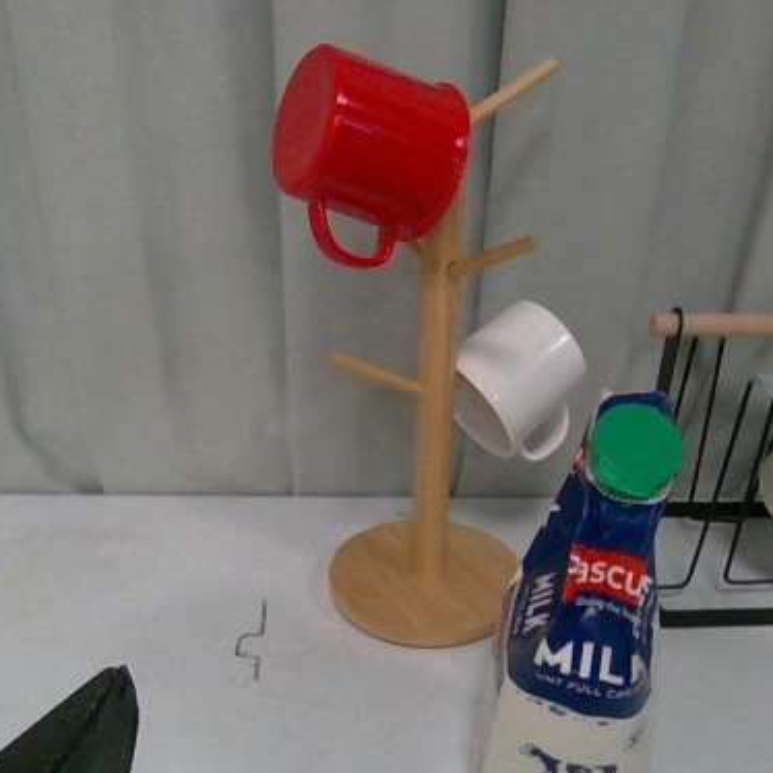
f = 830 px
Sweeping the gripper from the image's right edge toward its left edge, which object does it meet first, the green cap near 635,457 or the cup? the green cap
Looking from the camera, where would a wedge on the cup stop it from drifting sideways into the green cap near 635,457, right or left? right
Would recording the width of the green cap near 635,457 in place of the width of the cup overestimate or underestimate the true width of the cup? underestimate
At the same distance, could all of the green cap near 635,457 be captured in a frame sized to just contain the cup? yes
